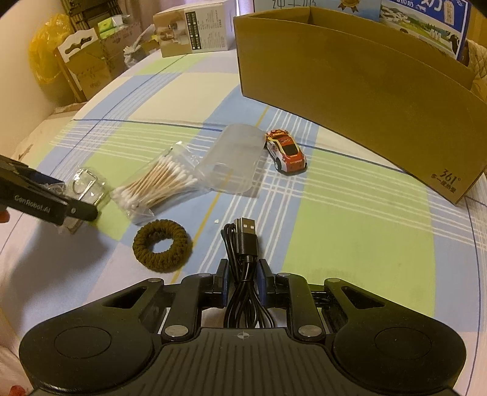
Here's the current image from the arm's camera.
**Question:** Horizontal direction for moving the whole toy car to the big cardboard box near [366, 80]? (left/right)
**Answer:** right

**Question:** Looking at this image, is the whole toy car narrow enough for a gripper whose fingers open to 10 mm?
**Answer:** nope

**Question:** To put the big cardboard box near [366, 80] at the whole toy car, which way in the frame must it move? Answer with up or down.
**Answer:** down

